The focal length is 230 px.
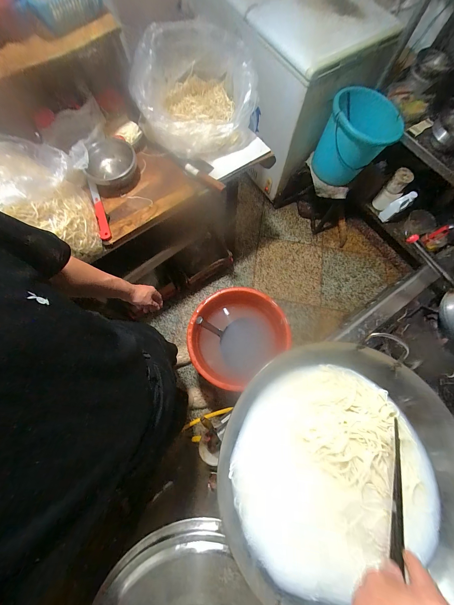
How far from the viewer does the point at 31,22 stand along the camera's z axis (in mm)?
656

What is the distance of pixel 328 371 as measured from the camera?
0.578 meters

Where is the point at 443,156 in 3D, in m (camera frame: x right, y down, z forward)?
(1.044, -0.703, 1.110)

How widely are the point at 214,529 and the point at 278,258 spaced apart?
1.420 metres

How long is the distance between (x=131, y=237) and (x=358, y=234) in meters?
1.520

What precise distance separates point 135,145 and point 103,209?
1.104 ft

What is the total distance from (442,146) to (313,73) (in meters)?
0.708

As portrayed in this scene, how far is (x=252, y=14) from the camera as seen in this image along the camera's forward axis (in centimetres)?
98.7

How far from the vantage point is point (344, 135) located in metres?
1.104

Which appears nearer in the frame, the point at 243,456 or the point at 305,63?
the point at 243,456

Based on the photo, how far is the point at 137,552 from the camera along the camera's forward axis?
0.558 meters

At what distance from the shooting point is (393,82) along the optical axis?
3.604ft

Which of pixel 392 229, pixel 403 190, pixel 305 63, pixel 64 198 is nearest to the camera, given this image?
pixel 64 198

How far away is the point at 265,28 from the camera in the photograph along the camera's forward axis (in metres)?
0.997

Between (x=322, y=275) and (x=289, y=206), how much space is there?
55.8 centimetres

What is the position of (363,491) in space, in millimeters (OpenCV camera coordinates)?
(294, 407, 496)

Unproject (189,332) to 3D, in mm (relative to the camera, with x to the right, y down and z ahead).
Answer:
(-167, 133, 1032)

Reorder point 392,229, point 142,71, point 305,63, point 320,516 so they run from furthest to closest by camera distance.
point 392,229 > point 305,63 > point 142,71 > point 320,516

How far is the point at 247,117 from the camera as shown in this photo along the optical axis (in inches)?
33.60

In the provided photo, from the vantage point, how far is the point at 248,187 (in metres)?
1.817

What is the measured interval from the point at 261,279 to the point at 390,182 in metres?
0.926

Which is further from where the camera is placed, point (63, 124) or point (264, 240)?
point (264, 240)

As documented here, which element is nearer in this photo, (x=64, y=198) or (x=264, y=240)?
(x=64, y=198)
